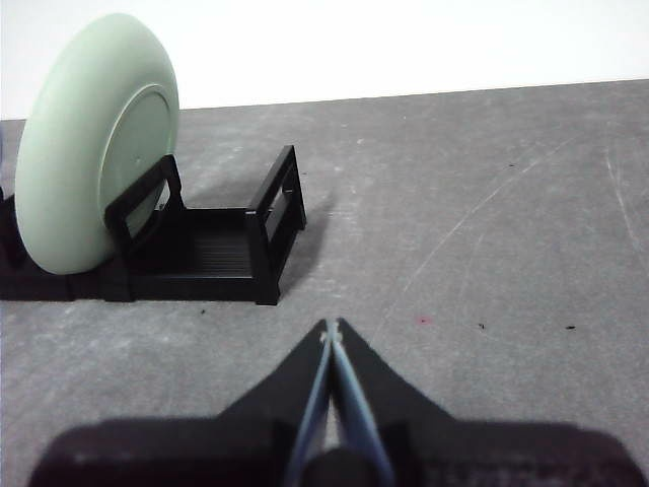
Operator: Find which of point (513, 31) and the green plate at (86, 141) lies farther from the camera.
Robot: Point (513, 31)
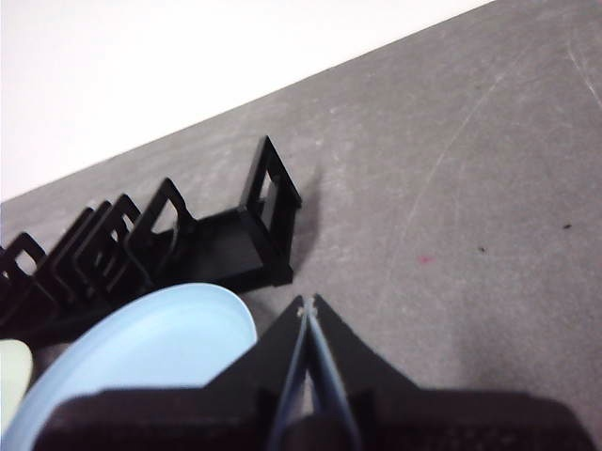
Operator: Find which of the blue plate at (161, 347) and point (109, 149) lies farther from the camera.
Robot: Point (109, 149)
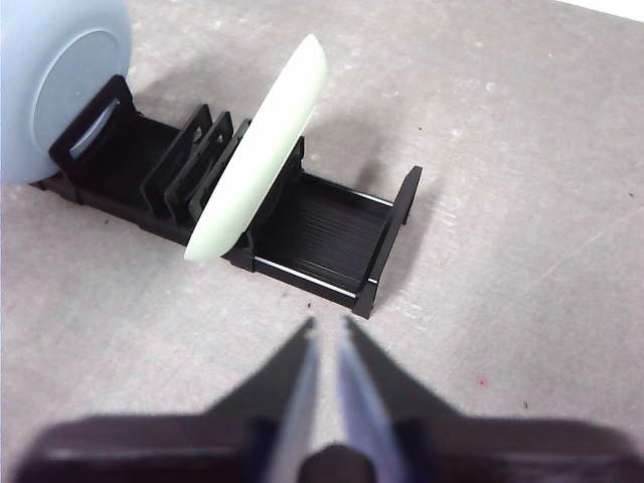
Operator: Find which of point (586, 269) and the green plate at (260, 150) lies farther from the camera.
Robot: Point (586, 269)
